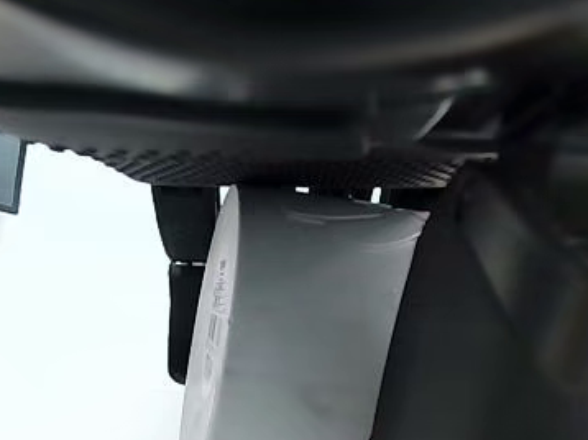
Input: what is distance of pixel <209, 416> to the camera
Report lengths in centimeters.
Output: Around 7.2 cm
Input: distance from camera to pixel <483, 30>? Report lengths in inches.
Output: Around 1.8 in
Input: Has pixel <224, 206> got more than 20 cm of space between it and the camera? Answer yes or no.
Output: No
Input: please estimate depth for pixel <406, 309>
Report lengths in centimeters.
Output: Around 6.6 cm
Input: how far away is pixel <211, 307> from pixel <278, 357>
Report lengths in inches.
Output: Around 0.9 in
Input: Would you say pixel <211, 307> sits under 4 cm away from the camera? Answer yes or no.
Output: No
